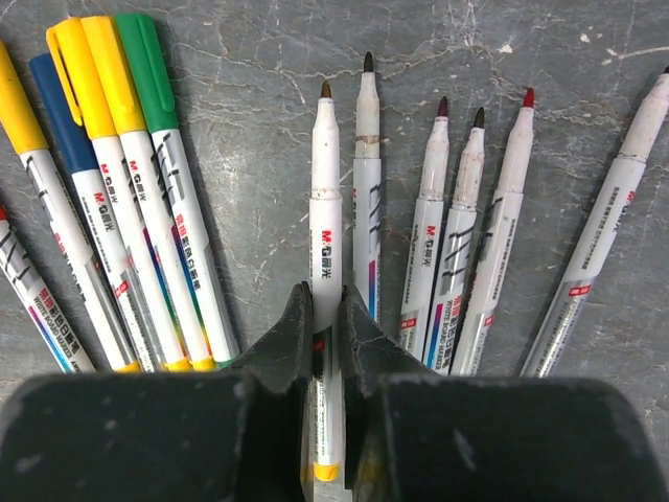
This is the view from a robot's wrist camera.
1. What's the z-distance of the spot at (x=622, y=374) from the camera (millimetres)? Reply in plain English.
The spot at (x=622, y=374) lies at roughly 164 millimetres from the camera.
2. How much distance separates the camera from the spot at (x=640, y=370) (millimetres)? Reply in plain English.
The range from the camera to the spot at (x=640, y=370) is 164 millimetres.
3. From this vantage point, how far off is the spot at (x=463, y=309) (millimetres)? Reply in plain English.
From the viewpoint of this photo, the spot at (x=463, y=309) is 161 millimetres away.
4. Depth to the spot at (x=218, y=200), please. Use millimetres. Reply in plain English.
Seen from the camera, the spot at (x=218, y=200) lies at a depth of 160 millimetres.
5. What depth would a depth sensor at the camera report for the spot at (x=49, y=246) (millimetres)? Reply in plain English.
Relative to the camera, the spot at (x=49, y=246) sits at a depth of 170 millimetres.
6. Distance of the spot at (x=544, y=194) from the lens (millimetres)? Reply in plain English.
The spot at (x=544, y=194) is at a depth of 151 millimetres.
